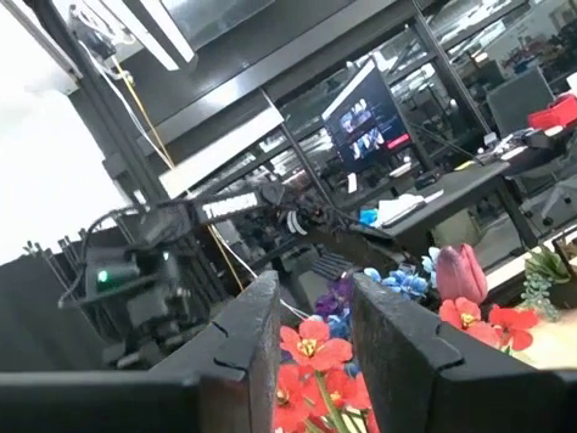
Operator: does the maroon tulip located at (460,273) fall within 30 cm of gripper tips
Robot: yes
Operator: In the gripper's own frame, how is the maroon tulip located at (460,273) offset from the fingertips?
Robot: right by 12.1 cm, down by 8.5 cm, forward by 16.3 cm
